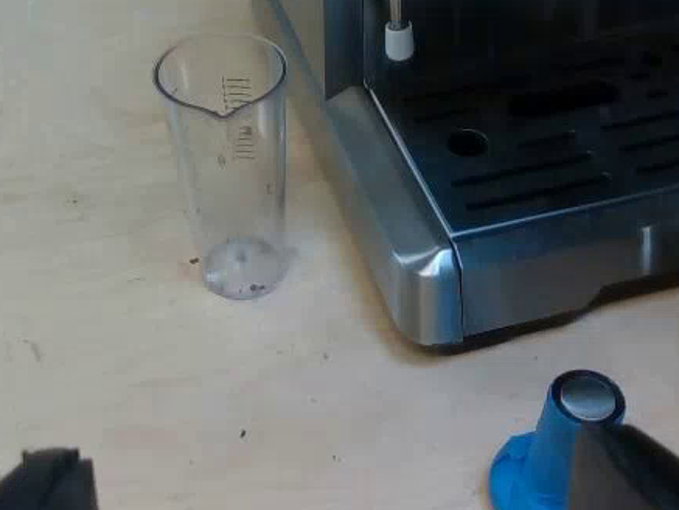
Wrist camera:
<question>Is the surface at x=90, y=109 less than 20 centimeters out from the lens?</question>
<answer>no</answer>
<question>the depth at the surface at x=471, y=333? No need to be exact.</question>
<answer>40 centimeters</answer>
<question>How much larger is the depth of the surface at x=58, y=39 than that of the surface at x=620, y=218? No need to be exact.</question>
<answer>19 centimeters</answer>
<question>Compute the depth of the surface at x=252, y=499 in camera coordinates. No need to be exact.</question>
<answer>37 centimeters</answer>
<question>does the surface at x=598, y=313 sit further than 60 centimeters away from the lens</question>
<answer>no</answer>
<question>What is the depth value of the surface at x=193, y=185? No need to be exact.</question>
<answer>39 centimeters</answer>
